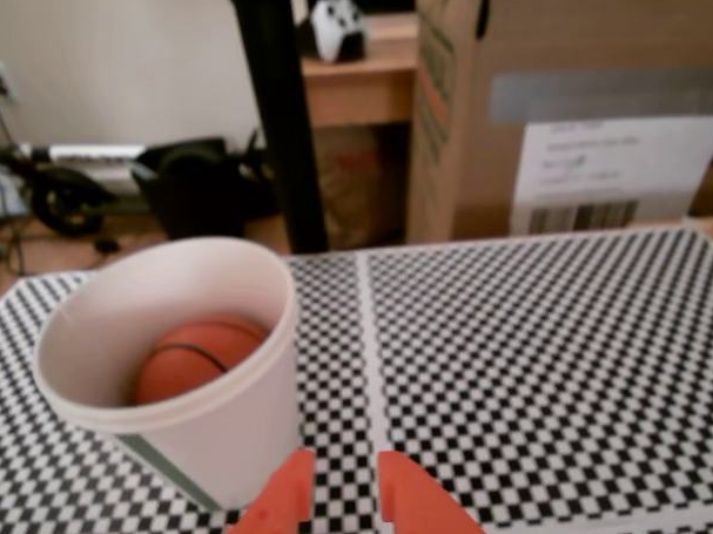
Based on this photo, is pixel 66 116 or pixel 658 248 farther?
pixel 66 116

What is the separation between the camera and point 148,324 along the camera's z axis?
0.609 ft

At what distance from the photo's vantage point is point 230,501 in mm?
176

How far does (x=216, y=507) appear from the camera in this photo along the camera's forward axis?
17.9cm

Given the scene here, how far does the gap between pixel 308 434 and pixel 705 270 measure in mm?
307

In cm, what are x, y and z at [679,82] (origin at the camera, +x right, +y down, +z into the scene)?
(30.9, -17.6, 38.5)

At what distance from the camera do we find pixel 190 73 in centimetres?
126.6

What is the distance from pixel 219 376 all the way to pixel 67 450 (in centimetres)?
12.6

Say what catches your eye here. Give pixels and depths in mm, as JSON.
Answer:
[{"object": "cardboard box", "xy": [573, 107], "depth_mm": 397}, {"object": "cup", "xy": [235, 438], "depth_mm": 141}, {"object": "checkered tabletop", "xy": [550, 359], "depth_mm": 244}, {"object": "basketball", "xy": [199, 355], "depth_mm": 162}]

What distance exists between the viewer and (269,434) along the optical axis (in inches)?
6.12

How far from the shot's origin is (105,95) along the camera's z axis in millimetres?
1279

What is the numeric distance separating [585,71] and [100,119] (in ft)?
4.69

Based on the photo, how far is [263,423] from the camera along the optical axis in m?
0.15

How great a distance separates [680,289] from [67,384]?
357 mm

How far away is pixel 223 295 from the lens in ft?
0.65

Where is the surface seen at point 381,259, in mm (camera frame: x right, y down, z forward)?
(20, -6, 335)

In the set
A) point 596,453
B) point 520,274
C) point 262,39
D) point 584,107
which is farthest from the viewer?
point 584,107

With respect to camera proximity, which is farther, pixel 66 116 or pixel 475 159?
pixel 66 116
